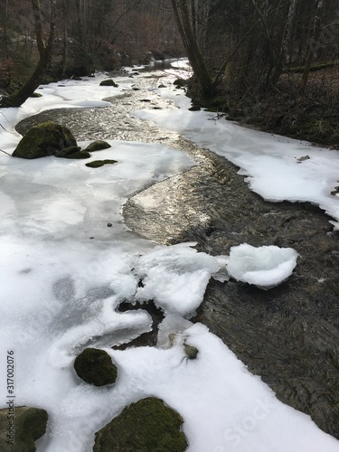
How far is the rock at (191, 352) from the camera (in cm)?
311.1
